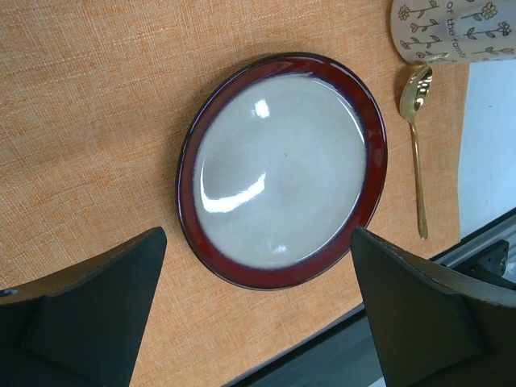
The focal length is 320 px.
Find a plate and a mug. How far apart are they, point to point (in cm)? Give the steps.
Plate: pixel (284, 157), depth ~ 26.6 cm
Mug: pixel (432, 31), depth ~ 25.0 cm
Difference in the image plane ~ 15.4 cm
Depth difference = 26.6 - 25.0 = 1.6 cm
Straight-line distance = sqrt(difference in the image plane**2 + depth difference**2) = sqrt(15.4**2 + 1.6**2) = 15.5 cm
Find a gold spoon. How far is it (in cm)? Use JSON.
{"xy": [418, 85], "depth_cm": 30.2}
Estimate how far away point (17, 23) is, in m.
0.168
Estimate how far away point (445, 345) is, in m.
0.074
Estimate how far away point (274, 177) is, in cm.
26.8
